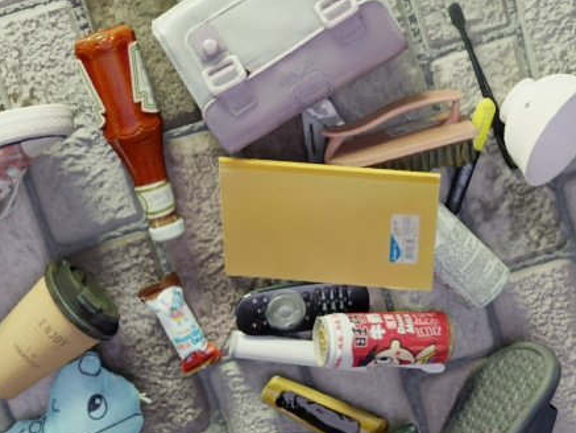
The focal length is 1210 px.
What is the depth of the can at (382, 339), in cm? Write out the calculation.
Opposite edges: (312, 341), (452, 335)
True span across the view ~ 14.0 cm
Span in the image = sqrt((452 - 312)**2 + (341 - 335)**2) = 140 px
Depth = focal length * true span / span in the image = 1210 * 14.0 / 140 = 121.0 cm
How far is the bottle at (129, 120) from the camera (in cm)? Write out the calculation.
Opposite edges: (101, 30), (170, 239)
True span across the view ~ 20.8 cm
Span in the image = sqrt((170 - 101)**2 + (239 - 30)**2) = 220 px
Depth = focal length * true span / span in the image = 1210 * 20.8 / 220 = 114.4 cm
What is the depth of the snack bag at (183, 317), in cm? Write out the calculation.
Opposite edges: (156, 282), (205, 366)
True span across the view ~ 9.7 cm
Span in the image = sqrt((205 - 156)**2 + (366 - 282)**2) = 97 px
Depth = focal length * true span / span in the image = 1210 * 9.7 / 97 = 121.0 cm
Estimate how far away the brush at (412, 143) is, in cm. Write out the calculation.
Opposite edges: (323, 156), (475, 128)
True span across the view ~ 14.9 cm
Span in the image = sqrt((475 - 323)**2 + (156 - 128)**2) = 155 px
Depth = focal length * true span / span in the image = 1210 * 14.9 / 155 = 116.3 cm
